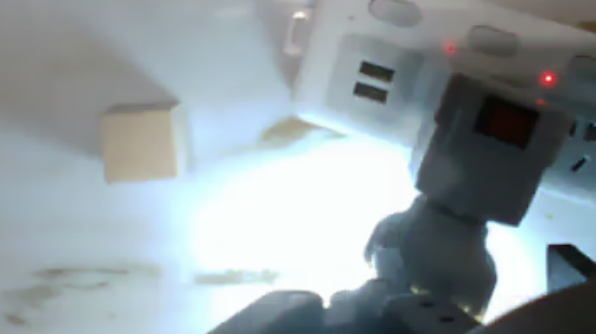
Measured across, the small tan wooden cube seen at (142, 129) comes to 3.8 centimetres.
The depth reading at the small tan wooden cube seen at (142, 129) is 34.9 centimetres.
